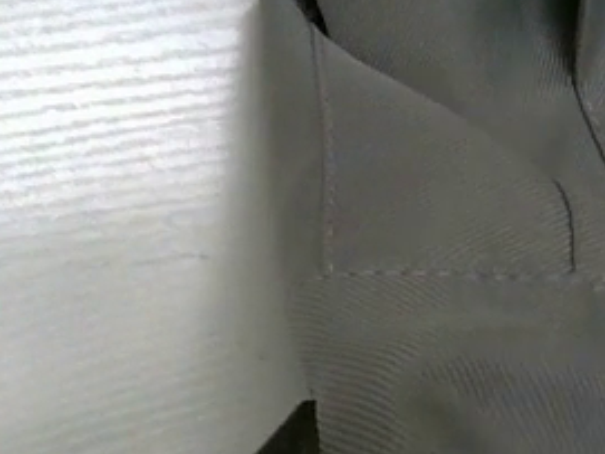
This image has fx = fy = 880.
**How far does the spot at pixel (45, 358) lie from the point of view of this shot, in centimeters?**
18.4 centimeters

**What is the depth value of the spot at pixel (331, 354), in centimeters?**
16.5 centimeters

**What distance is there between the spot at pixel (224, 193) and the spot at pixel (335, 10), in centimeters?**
4.6 centimeters

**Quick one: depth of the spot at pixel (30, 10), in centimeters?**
19.1 centimeters

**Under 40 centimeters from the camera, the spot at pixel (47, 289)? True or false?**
True

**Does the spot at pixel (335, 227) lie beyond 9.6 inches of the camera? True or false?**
False

